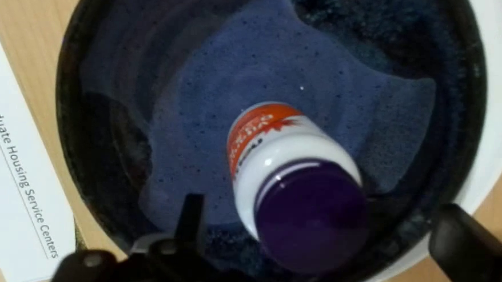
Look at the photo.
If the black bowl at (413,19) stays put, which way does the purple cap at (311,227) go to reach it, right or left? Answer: Right.
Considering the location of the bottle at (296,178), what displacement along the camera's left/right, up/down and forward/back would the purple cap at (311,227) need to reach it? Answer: Left by 6 mm, up by 18 mm and back by 4 mm.
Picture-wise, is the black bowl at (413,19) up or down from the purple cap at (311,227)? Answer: Up.
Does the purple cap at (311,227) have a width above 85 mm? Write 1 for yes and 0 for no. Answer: 0
